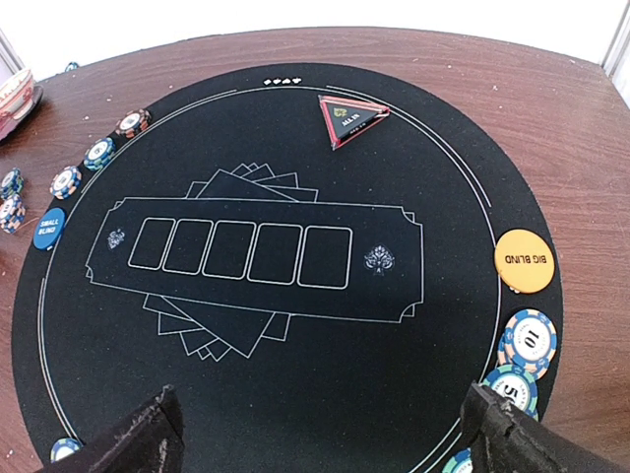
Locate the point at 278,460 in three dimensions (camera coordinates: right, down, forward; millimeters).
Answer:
(-24, 132, 164)

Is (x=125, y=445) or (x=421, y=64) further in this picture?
(x=421, y=64)

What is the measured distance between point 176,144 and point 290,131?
0.116 metres

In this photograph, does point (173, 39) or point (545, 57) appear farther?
point (173, 39)

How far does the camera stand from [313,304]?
211 mm

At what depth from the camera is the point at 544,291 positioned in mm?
195

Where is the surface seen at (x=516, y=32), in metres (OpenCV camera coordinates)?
(0.290, -0.298, 0.372)

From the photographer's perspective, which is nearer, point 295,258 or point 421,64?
point 295,258

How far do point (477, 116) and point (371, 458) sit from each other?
301mm

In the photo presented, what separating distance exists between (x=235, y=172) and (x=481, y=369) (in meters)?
0.238

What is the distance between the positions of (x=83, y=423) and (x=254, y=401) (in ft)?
0.460

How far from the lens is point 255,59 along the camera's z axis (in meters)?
0.373

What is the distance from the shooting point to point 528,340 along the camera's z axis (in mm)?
176

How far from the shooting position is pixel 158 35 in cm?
46.3

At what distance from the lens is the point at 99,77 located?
43.1 cm

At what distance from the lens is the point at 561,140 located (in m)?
0.266

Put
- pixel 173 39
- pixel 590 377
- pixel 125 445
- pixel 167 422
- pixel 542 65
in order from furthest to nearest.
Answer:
pixel 173 39 → pixel 542 65 → pixel 590 377 → pixel 167 422 → pixel 125 445

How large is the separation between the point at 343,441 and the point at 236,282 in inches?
4.94

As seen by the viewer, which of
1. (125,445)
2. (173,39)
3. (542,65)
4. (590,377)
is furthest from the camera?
(173,39)

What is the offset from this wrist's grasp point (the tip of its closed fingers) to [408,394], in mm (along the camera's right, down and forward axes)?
(50, 40, 85)

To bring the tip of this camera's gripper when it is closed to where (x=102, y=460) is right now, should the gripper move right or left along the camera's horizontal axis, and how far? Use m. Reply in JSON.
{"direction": "left", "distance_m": 0.050}

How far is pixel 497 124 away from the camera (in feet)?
0.922

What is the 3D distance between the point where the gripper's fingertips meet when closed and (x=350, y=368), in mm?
101

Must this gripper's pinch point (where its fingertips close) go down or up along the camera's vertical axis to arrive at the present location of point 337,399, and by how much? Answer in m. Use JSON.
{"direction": "down", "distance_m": 0.042}

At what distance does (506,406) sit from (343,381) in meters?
0.126

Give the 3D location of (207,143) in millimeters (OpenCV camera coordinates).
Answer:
(-107, -86, 298)

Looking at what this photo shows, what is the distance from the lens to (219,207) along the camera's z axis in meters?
0.258
